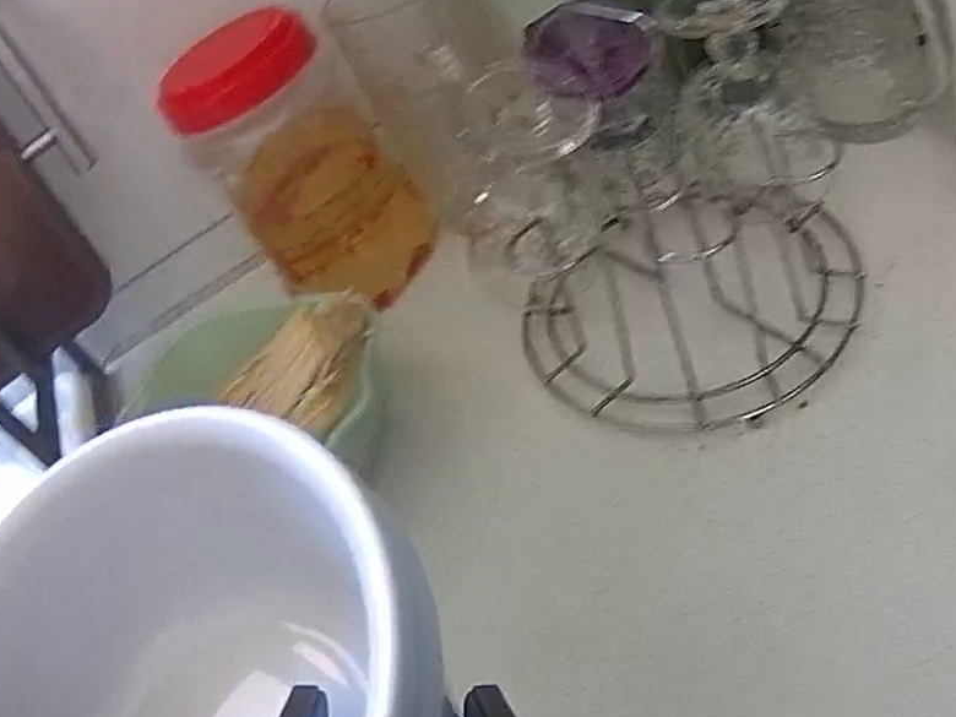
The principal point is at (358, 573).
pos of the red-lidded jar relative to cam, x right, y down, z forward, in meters (-0.069, -0.193, 0.427)
